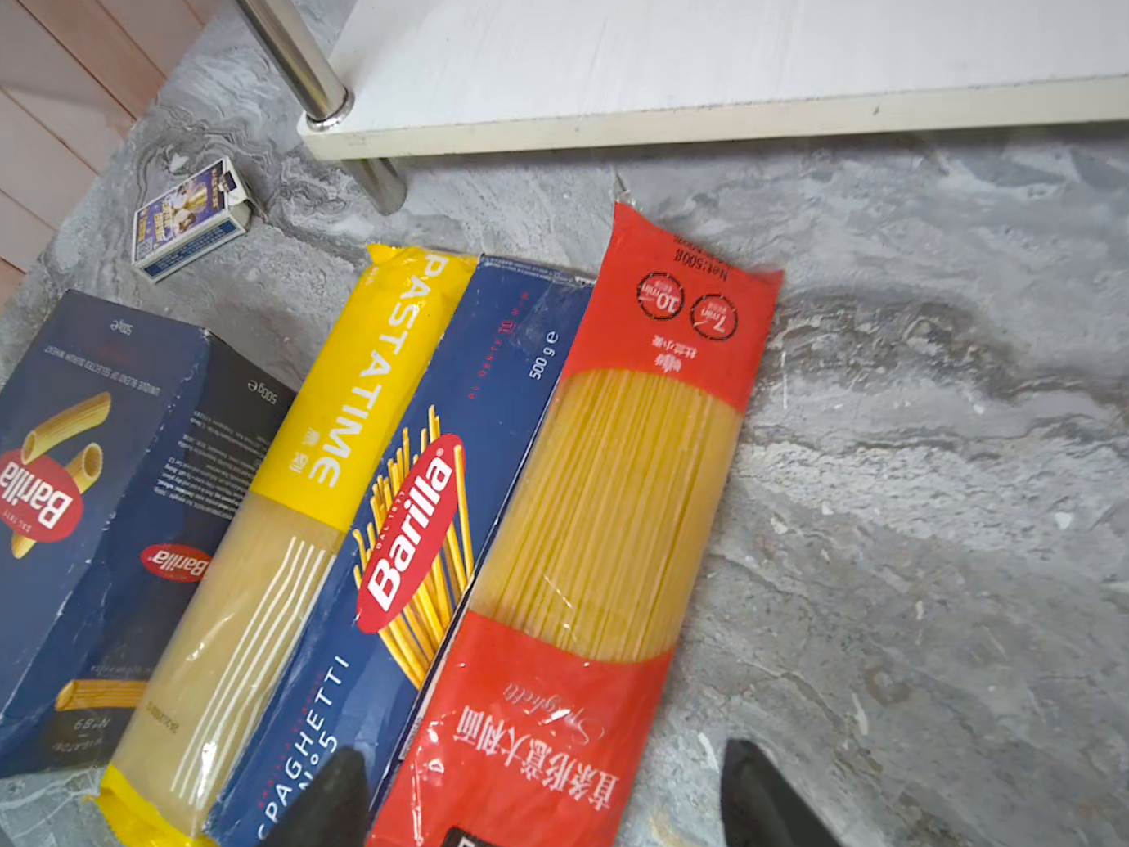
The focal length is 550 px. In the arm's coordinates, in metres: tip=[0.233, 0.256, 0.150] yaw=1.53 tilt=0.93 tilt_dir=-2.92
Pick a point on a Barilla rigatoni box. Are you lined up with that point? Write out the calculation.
Barilla rigatoni box: at (37, 524)
Where the gripper would land if it went straight down: (634, 746)
Offset right in the image: about -0.265 m
Offset up in the image: about 0.087 m
Image right, in the arm's axes = (cos(yaw), sin(yaw)) = (cos(1.53), sin(1.53)) = (0.041, 0.999)
Image up, in the arm's axes = (-sin(yaw), cos(yaw)) = (-0.999, 0.041)
Move = offset right * image right + offset up * image up = -0.265 * (0.041, 0.999) + 0.087 * (-0.999, 0.041) = (-0.098, -0.261) m
Goal = tip + move = (0.233, 0.256) + (-0.098, -0.261) = (0.135, -0.005) m
Distance to move = sqrt((-0.098)^2 + (-0.261)^2) = 0.279 m
Lined up (within 0.02 m)? 0.279 >= 0.02, so no
